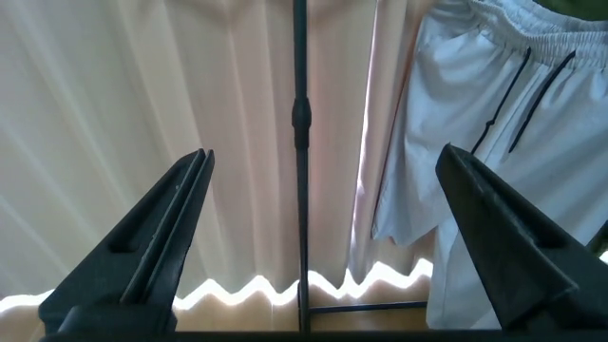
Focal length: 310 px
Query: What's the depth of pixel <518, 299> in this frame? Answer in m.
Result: Approximately 0.101 m.
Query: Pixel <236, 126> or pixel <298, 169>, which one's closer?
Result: Pixel <298, 169>.
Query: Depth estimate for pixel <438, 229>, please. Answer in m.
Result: Approximately 0.735 m.
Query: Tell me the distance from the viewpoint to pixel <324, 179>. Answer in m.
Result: Approximately 0.899 m.
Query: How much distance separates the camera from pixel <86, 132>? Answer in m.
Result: Approximately 0.745 m.
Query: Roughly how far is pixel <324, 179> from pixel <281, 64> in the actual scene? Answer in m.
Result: Approximately 0.364 m.
